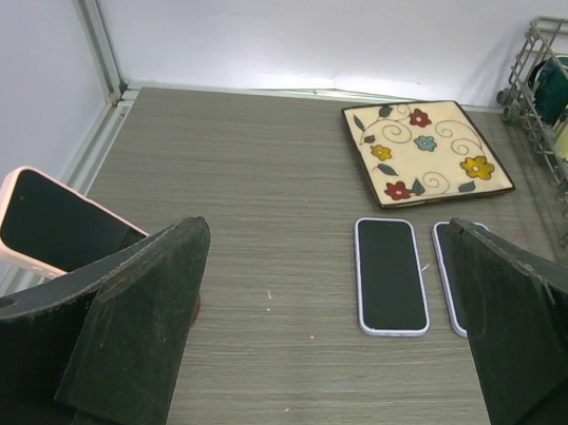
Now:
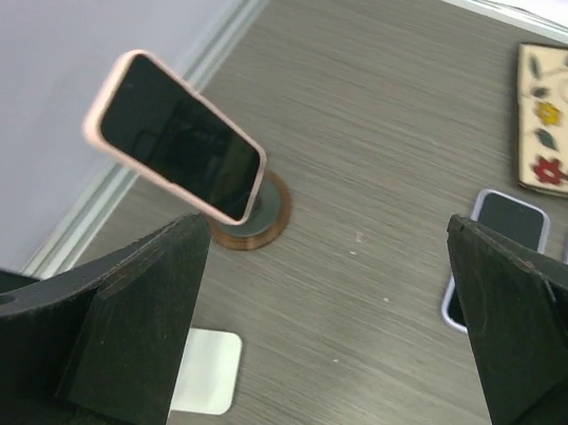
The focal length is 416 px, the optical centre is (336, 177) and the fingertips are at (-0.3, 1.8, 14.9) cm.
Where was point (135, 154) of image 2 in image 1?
[37, 256]
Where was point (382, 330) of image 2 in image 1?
[318, 364]
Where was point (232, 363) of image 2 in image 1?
out of view
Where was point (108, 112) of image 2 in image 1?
[4, 222]
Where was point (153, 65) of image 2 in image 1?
[40, 177]
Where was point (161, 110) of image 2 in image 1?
[53, 215]
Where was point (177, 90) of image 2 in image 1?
[65, 196]
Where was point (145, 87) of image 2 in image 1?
[34, 197]
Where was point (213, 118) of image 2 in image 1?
[103, 217]
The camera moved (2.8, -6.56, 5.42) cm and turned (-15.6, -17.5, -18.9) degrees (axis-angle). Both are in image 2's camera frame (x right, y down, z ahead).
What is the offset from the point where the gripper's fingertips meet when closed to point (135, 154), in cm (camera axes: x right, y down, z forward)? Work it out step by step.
In image 1: (37, 256)
Lens distortion: small
Without the rotation = (37, 256) rotated by (15.6, 17.5, 18.9) degrees = (205, 71)
Shift in y = 71 - 154 = -83 px
Pixels from centre = 71 - 177 = -106 px
Depth = (focal length * move down - pixels from centre * move ahead) / shift = (416 * (-6.56) - (-106) * 5.42) / (-83) = (-2728.96 - (-574.52)) / (-83) = -2154.44 / (-83) = 26.0 cm
Right of the camera = (x - centre x) * depth / focal length = (135 - 336) * 26.0 / 416 = -12.6 cm
Down from the camera = (y - centre y) * depth / focal length = (154 - 177) * 26.0 / 416 = -1.4 cm
From the fingertips = (right, down, depth) - fingertips = (-12.6, -1.4, 26.0) - (-0.3, 1.8, 14.9) = (-12.3, -3.2, 11.1) cm
Between the fingers? no
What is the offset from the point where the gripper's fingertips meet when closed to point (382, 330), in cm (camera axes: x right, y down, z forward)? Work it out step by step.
In image 1: (318, 364)
Lens distortion: small
Without the rotation = (318, 364) rotated by (15.6, 17.5, 18.9) degrees = (403, 248)
Shift in y = 248 - 330 = -82 px
Pixels from centre = 248 - 177 = 71 px
Depth = (focal length * move down - pixels from centre * move ahead) / shift = (416 * (-6.56) - 71 * 5.42) / (-82) = (-2728.96 - 384.82) / (-82) = -3113.78 / (-82) = 38.0 cm
Right of the camera = (x - centre x) * depth / focal length = (382 - 336) * 38.0 / 416 = 4.2 cm
Down from the camera = (y - centre y) * depth / focal length = (330 - 177) * 38.0 / 416 = 14.0 cm
From the fingertips = (right, down, depth) - fingertips = (4.2, 14.0, 38.0) - (-0.3, 1.8, 14.9) = (4.5, 12.2, 23.1) cm
Between the fingers? no
